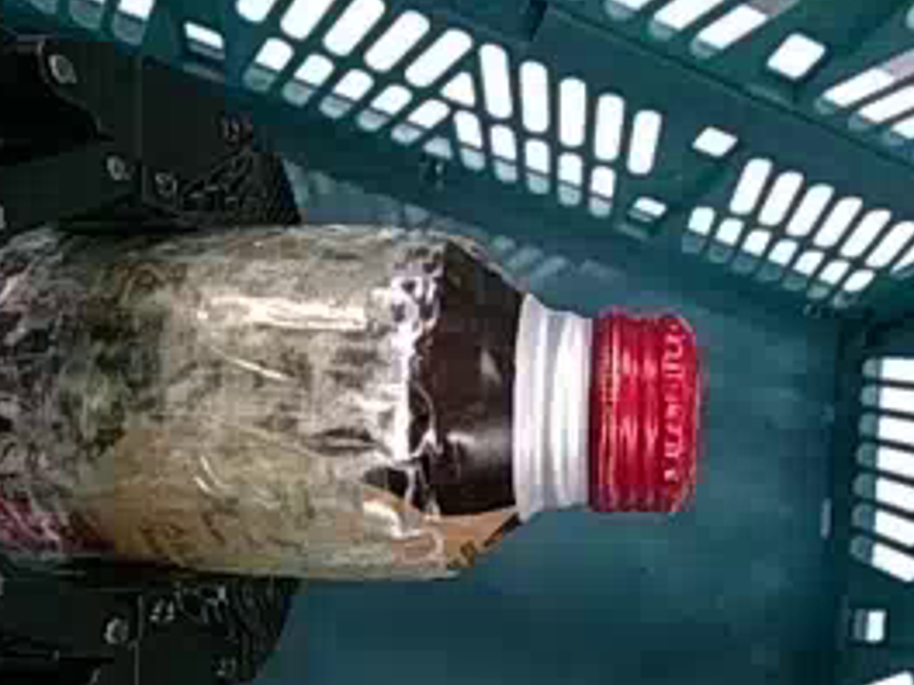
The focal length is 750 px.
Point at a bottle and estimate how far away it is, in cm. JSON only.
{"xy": [282, 403], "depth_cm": 12.8}
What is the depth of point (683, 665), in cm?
30.7
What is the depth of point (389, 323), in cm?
12.9
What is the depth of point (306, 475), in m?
0.127
